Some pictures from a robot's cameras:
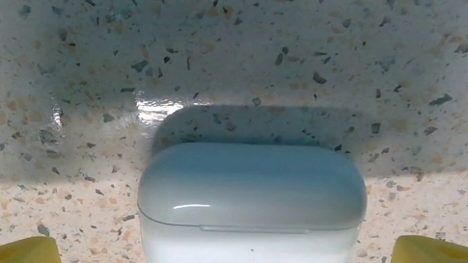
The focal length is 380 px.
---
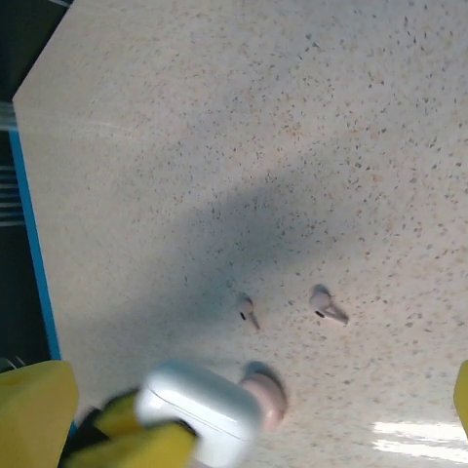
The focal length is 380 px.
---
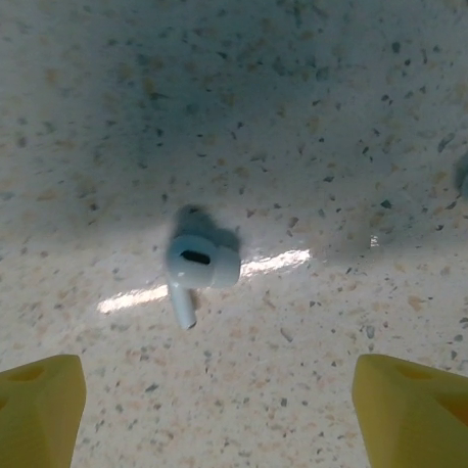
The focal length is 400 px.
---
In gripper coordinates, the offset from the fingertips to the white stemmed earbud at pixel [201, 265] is 0.004 meters left, 0.014 meters up and 0.025 meters forward.
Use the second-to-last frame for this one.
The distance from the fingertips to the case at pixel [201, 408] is 0.095 meters.
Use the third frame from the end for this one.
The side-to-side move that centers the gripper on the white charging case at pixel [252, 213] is 0.007 meters right.
